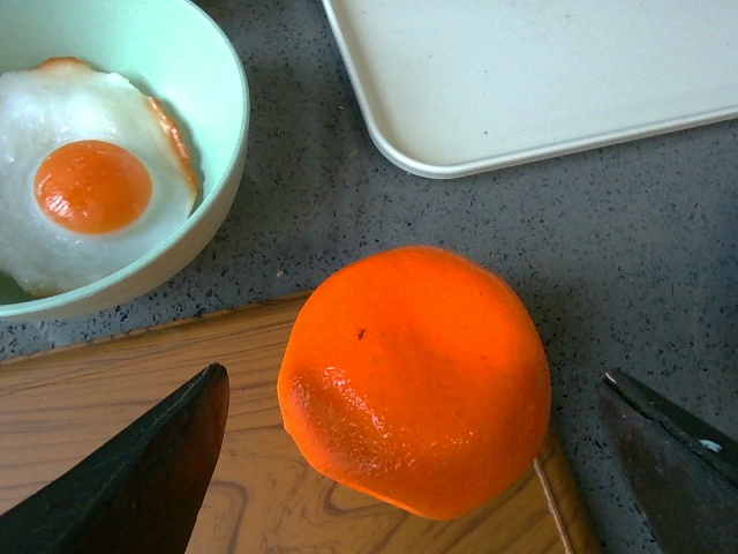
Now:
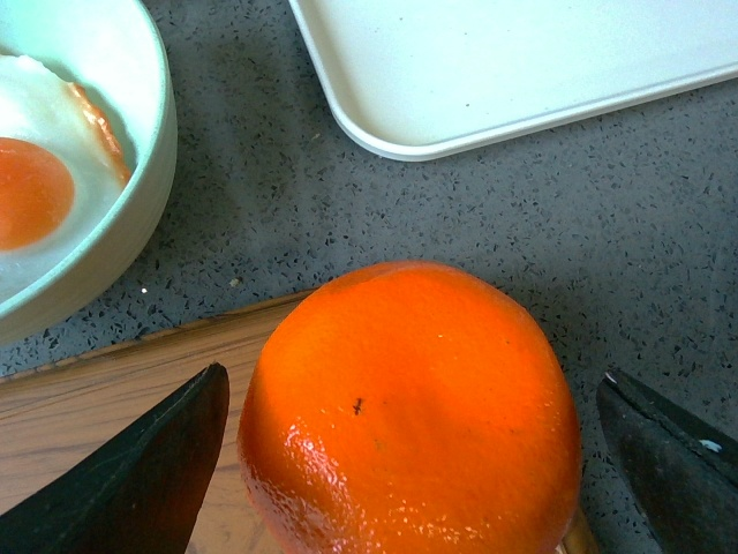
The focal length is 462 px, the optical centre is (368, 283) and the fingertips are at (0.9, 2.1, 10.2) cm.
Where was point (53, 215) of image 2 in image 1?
[136, 207]
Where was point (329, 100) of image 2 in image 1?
[366, 122]
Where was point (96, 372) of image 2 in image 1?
[165, 341]
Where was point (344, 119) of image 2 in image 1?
[378, 138]
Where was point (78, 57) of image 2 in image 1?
[160, 75]
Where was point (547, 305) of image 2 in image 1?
[548, 308]
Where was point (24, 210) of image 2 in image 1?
[114, 201]
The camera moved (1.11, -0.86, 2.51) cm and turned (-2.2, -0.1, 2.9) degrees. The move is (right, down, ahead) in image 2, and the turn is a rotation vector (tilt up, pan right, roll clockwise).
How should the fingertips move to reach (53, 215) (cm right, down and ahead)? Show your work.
Same point in image 1: (136, 207)
Lens distortion: small
Corrected for the turn = (136, 207) rotated by (2.2, 0.1, -2.9) degrees = (131, 201)
Shift in x = 131 - 53 = 78 px
Pixels from centre = 131 - 368 = -237 px
Depth = (focal length × move right - pixels from centre × move ahead) / shift = (462 × 1.11 - (-237) × 2.51) / 78 = (512.82 - (-594.87)) / 78 = 1107.69 / 78 = 14.2 cm
Right of the camera = (x - centre x) × depth / focal length = (53 - 368) × 14.2 / 462 = -9.7 cm
Down from the camera = (y - centre y) × depth / focal length = (215 - 283) × 14.2 / 462 = -2.1 cm
From the fingertips = (right, down, depth) - fingertips = (-9.7, -2.1, 14.2) - (0.9, 2.1, 10.2) = (-10.6, -4.2, 4.0) cm
Between the fingers? no
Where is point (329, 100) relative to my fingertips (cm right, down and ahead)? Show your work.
Same point in image 1: (366, 122)
Lens distortion: small
Corrected for the turn = (366, 122) rotated by (2.2, 0.1, -2.9) degrees = (358, 102)
Shift in x = 358 - 329 = 29 px
Pixels from centre = 358 - 368 = -10 px
Depth = (focal length × move right - pixels from centre × move ahead) / shift = (462 × 1.11 - (-10) × 2.51) / 29 = (512.82 - (-25.1)) / 29 = 537.92 / 29 = 18.5 cm
Right of the camera = (x - centre x) × depth / focal length = (329 - 368) × 18.5 / 462 = -1.6 cm
Down from the camera = (y - centre y) × depth / focal length = (100 - 283) × 18.5 / 462 = -7.3 cm
From the fingertips = (right, down, depth) - fingertips = (-1.6, -7.3, 18.5) - (0.9, 2.1, 10.2) = (-2.5, -9.4, 8.3) cm
Between the fingers? no
